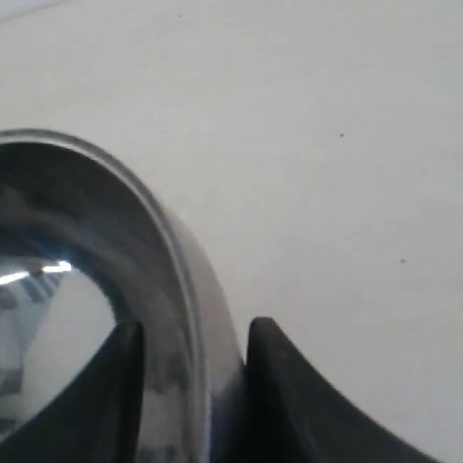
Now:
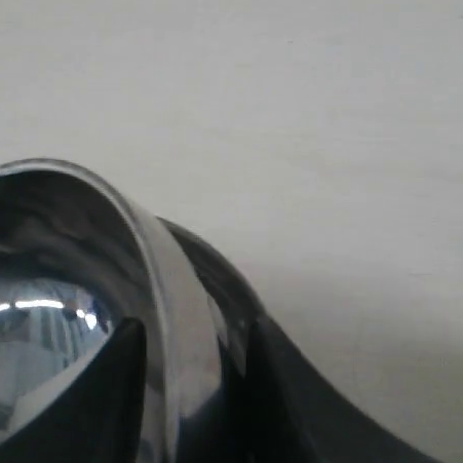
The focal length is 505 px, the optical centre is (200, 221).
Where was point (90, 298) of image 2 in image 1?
moved
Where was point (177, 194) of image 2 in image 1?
out of view
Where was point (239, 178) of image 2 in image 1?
out of view
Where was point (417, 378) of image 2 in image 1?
out of view
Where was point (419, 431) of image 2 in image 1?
out of view
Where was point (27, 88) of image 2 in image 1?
out of view
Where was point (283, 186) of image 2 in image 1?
out of view
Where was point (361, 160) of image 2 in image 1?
out of view
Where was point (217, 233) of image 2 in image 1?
out of view
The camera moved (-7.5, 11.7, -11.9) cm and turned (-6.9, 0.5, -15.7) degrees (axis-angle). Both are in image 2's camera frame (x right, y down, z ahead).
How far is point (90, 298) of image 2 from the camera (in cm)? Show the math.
Match in image 1: it moved, so can't triangulate
Depth ≈ 16.5 cm
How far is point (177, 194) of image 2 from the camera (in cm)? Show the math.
Match in image 1: out of view, so can't triangulate
Depth ≈ 26.1 cm
